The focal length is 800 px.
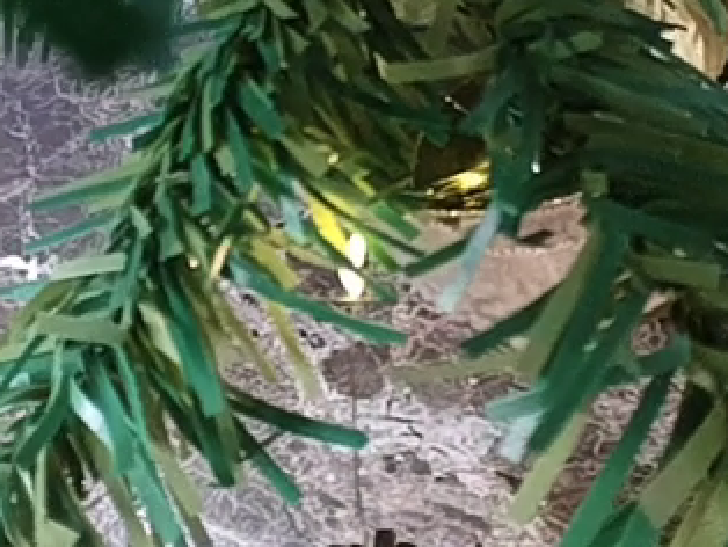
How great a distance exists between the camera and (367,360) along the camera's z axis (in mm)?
190

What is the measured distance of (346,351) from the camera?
19.3 centimetres

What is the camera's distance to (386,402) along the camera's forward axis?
184 mm

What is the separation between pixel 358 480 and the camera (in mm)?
179

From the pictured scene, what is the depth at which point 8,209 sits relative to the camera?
0.843ft

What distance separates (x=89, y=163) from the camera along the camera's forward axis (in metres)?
0.252
